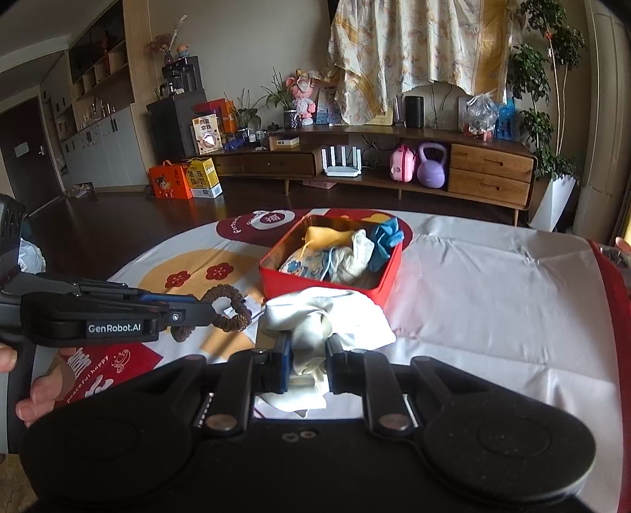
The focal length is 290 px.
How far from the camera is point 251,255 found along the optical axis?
22.15 inches

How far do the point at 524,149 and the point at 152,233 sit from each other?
8.140 ft

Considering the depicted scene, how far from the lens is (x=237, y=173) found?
2.115m

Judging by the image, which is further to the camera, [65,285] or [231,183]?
[231,183]

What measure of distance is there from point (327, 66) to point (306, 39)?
295 millimetres

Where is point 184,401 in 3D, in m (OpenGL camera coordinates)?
(-0.033, -0.035, -0.067)

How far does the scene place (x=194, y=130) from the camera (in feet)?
6.732

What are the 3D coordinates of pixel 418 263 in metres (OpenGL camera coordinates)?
(0.190, 0.009, -0.489)

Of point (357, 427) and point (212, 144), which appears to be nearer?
point (357, 427)

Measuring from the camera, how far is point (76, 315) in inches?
4.53

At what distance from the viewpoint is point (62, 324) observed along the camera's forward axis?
0.346ft

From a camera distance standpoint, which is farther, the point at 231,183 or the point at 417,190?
the point at 231,183

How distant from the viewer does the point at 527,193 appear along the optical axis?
50.16 inches

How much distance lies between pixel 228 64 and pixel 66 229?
94.54 inches

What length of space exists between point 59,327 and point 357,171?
1.901 meters

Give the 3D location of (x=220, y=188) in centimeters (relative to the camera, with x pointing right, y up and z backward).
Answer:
(-71.1, 64.8, -222.6)

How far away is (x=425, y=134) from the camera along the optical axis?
146.1cm

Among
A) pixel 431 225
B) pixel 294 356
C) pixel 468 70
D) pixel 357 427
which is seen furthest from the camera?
pixel 468 70

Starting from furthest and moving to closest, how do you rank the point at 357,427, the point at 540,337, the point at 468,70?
the point at 468,70 > the point at 540,337 > the point at 357,427

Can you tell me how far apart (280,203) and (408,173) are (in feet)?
2.846

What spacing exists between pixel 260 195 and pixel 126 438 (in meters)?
2.157

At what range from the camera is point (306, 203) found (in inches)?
74.93

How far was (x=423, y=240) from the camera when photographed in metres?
0.543
